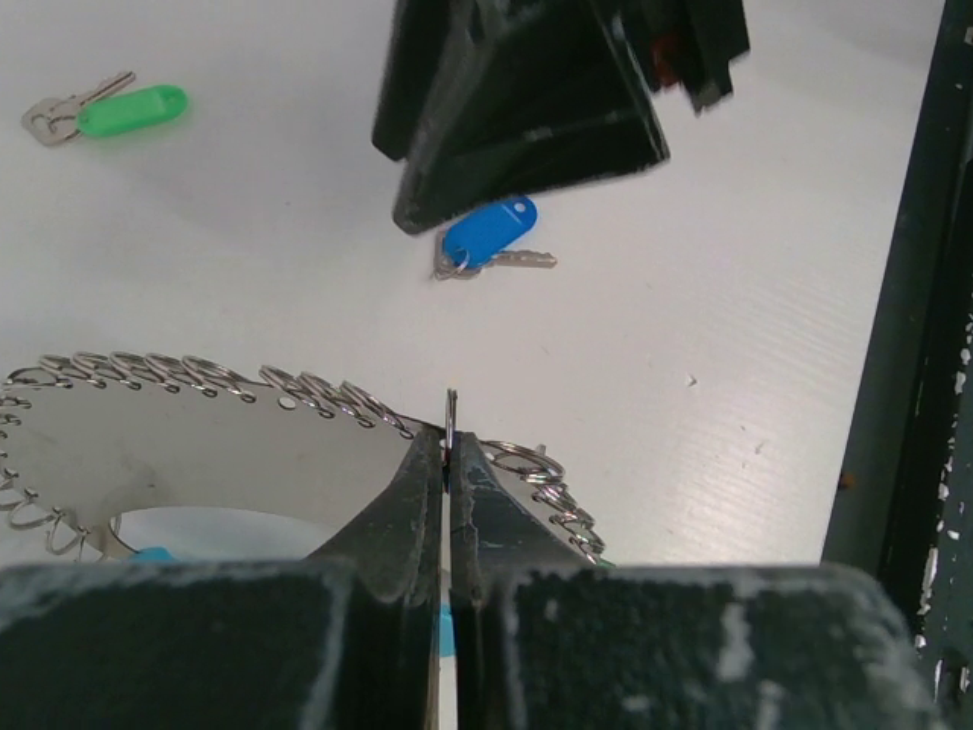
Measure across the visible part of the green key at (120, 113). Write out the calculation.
True size ≈ 4.8 cm
Edges: (78, 124), (186, 97)
Apparent size = √((186 − 78)² + (124 − 97)²) = 111 px
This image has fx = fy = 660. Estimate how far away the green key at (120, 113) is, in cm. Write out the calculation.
Depth = focal length × true size ÷ apparent size = 660 × 4.8 ÷ 111 = 28.5 cm
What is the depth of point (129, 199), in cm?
28.4
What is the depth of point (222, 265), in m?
0.277
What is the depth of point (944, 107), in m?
0.358
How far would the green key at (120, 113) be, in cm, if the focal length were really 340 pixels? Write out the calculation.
Depth = focal length × true size ÷ apparent size = 340 × 4.8 ÷ 111 = 14.7 cm
